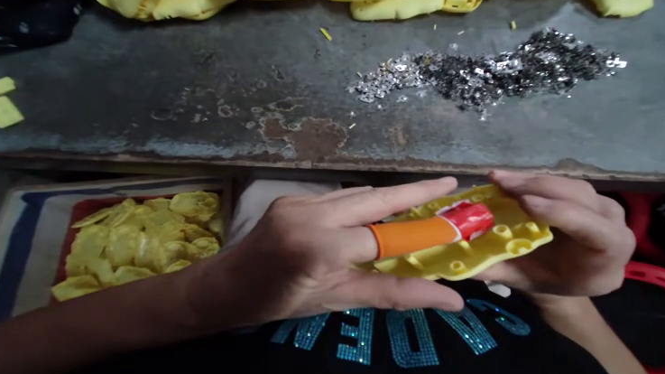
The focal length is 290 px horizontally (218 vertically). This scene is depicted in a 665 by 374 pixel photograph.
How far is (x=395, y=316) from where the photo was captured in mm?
161

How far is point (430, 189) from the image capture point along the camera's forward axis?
15.7 cm

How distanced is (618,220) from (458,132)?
0.644 feet

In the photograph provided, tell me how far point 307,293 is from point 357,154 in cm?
20.1

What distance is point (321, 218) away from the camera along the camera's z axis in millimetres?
138

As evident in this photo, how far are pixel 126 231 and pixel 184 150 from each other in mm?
581

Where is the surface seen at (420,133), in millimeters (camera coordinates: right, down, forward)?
(93, -75, 298)

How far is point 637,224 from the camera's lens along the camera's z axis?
54.1 centimetres

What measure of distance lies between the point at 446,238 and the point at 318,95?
270mm

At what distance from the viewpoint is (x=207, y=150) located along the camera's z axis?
1.097 ft

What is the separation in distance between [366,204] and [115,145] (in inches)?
13.15

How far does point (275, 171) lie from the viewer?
1.302ft

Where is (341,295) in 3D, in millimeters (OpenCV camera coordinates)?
(5, 67, 139)

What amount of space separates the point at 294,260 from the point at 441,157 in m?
0.219

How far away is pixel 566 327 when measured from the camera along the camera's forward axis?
18.6cm

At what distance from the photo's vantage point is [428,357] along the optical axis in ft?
0.463

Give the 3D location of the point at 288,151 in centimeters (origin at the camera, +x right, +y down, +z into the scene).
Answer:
(-4.4, -4.9, 31.5)

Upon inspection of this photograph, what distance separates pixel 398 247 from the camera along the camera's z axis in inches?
5.00
